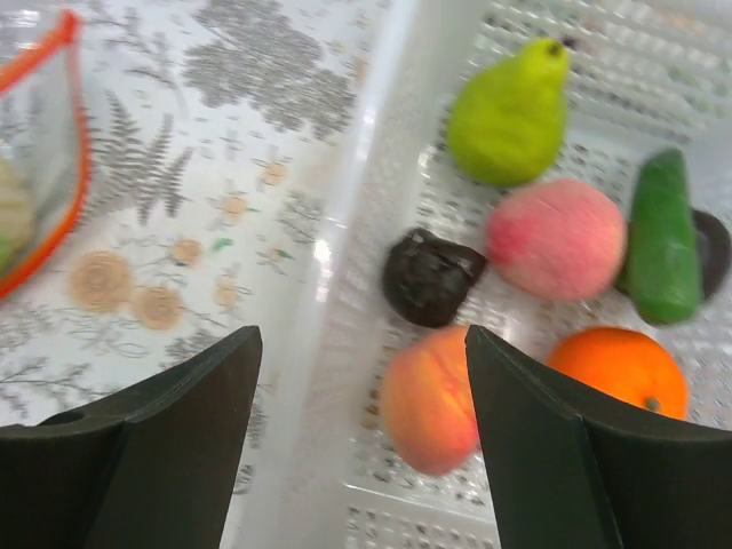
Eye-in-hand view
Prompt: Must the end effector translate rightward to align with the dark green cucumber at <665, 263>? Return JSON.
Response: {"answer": true}

